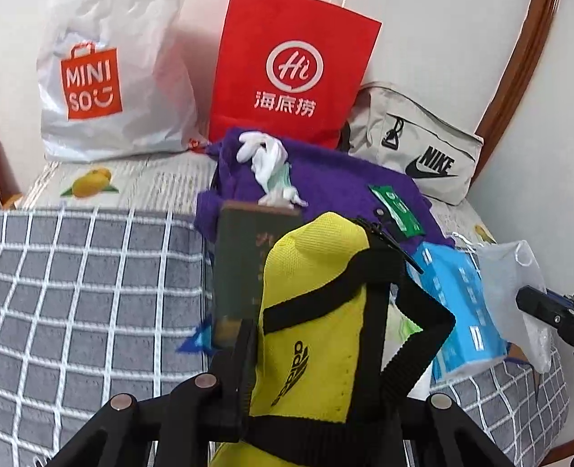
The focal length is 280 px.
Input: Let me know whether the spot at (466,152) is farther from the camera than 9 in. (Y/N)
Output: Y
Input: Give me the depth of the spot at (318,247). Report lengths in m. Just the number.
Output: 0.096
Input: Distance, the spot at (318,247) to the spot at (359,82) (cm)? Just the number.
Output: 40.5
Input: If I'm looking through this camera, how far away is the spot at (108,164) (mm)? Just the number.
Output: 336
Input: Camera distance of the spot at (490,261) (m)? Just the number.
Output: 0.163
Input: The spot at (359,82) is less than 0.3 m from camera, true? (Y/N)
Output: N
